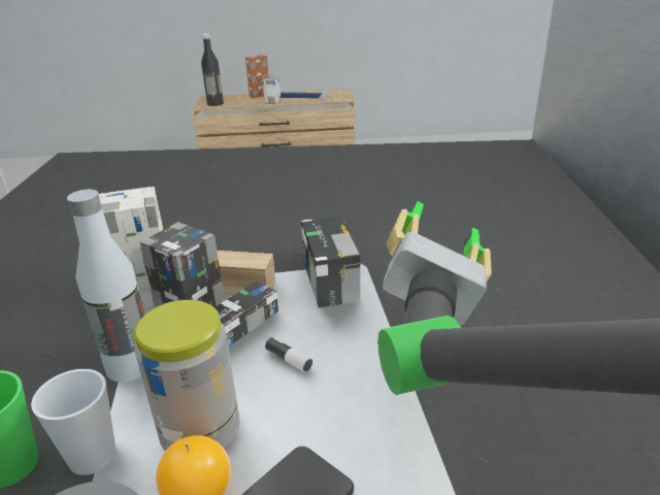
Please compute the straight-line distance between the cup at (83, 428) and the box at (331, 261). Give it in inches.
Answer: 14.1
Tell me if the cup at (83, 428) is farther away than the box at (331, 261).
Answer: no
How far is the jar at (187, 372) from me, looking through this camera? Give it in inches.
Answer: 19.4
The jar at (187, 372) is how far from the spot at pixel (390, 299)? Give it in inches.
Answer: 14.3
How far apart are the spot at pixel (425, 385) and the spot at pixel (314, 461) in real space, point to point? Give it in inches.
Answer: 6.6
Which is closer: the spot at pixel (425, 385), the spot at pixel (409, 278)?
Answer: spot at pixel (425, 385)
